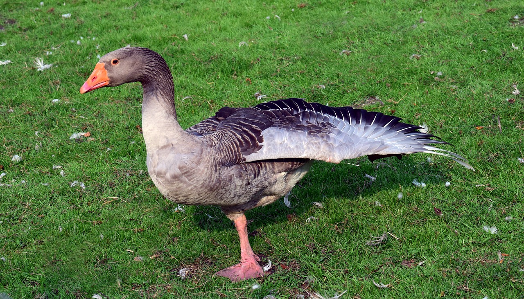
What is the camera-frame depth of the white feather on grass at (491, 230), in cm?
430.9
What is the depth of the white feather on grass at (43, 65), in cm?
787.5
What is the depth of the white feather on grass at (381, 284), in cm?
391.4
